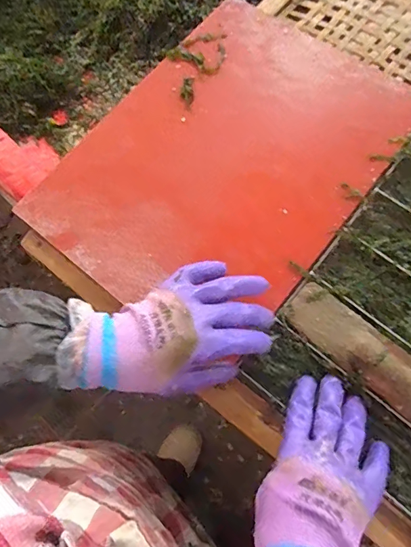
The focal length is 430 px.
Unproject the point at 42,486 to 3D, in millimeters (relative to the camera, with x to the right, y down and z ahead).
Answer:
(-125, 163, 337)

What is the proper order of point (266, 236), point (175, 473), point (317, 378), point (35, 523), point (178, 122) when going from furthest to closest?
point (175, 473) → point (178, 122) → point (266, 236) → point (317, 378) → point (35, 523)

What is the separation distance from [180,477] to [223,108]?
0.958 metres

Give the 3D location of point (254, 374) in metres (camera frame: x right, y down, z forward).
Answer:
(0.045, 0.094, 0.399)

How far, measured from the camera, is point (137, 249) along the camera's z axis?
0.446 metres

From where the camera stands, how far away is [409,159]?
452 millimetres

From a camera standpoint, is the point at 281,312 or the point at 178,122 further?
the point at 178,122

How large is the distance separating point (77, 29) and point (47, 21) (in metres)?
0.047

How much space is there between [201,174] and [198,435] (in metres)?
0.877

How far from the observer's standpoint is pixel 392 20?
542 millimetres

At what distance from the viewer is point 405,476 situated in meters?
0.370

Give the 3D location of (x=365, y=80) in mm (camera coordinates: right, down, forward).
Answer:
(188, -227, 486)

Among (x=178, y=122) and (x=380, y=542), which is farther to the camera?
(x=178, y=122)

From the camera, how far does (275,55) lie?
1.659 feet

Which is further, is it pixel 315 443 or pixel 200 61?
pixel 200 61

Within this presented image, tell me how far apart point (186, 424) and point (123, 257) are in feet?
2.728

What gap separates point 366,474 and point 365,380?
0.080 metres

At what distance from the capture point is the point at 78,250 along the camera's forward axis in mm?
453

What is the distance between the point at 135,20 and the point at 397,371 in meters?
0.621

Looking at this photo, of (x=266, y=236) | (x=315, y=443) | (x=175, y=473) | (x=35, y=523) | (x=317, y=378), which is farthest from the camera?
(x=175, y=473)

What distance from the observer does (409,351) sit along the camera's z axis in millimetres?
397

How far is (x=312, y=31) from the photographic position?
54.1 cm

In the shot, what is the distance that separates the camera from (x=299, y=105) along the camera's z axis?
1.583ft
